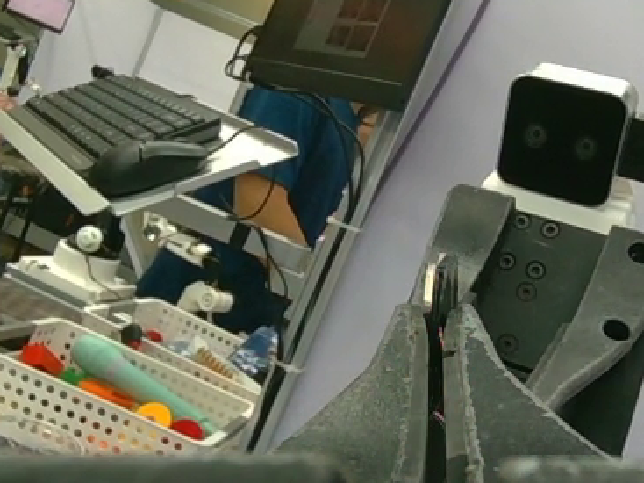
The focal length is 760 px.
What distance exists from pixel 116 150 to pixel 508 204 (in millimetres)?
525

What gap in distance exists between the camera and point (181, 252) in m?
1.382

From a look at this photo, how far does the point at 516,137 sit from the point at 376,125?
1.961 ft

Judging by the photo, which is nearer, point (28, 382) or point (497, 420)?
point (497, 420)

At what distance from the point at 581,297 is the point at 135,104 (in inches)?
28.18

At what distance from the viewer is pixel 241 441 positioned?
2.928 feet

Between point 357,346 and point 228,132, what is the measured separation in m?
0.280

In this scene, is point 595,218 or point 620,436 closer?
point 620,436

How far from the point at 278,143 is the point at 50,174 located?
204 millimetres

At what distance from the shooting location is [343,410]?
0.094m

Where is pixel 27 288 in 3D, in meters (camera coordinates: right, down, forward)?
(-0.496, 0.081, 1.403)

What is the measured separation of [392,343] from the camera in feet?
0.391

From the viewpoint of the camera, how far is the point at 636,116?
0.810ft

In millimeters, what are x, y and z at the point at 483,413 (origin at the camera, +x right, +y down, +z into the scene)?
(19, 21, 89)

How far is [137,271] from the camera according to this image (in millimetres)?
1478

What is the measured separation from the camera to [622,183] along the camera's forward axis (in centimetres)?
25.6

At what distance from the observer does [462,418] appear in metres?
0.088

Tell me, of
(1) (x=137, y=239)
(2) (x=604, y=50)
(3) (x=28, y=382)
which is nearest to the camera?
(2) (x=604, y=50)

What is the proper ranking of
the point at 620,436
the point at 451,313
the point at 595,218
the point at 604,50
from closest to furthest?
the point at 451,313 < the point at 620,436 < the point at 595,218 < the point at 604,50

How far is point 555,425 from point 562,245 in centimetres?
15.9

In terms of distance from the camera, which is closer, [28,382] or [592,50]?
[592,50]

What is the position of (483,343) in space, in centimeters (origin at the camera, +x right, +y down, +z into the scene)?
(2.5, 1.6, 11.6)

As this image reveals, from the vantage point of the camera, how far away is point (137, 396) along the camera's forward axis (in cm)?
95.2
